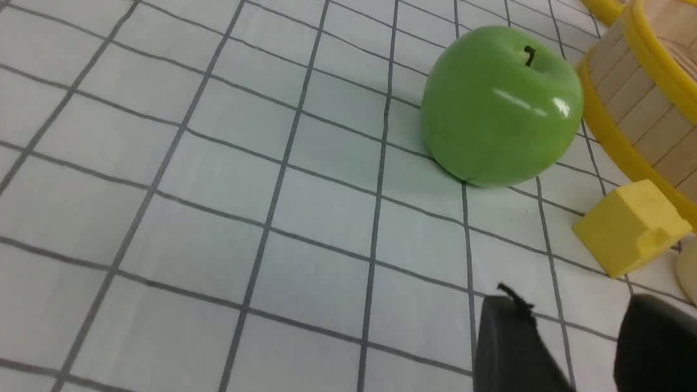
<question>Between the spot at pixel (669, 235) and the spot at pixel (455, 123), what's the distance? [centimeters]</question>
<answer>In the real scene, the spot at pixel (669, 235) and the spot at pixel (455, 123) are separated by 12.1 centimeters, point to point.</answer>
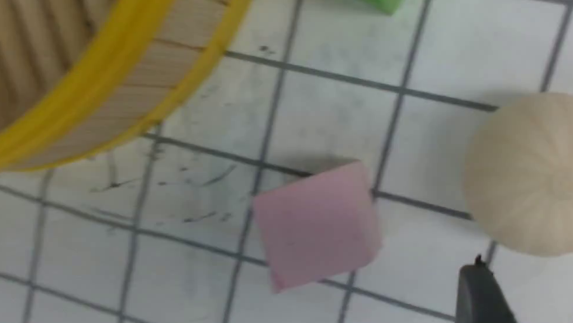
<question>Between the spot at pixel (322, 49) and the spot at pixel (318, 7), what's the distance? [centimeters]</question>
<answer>In the real scene, the spot at pixel (322, 49) and the spot at pixel (318, 7) are separated by 1.6 centimeters, point to point.</answer>
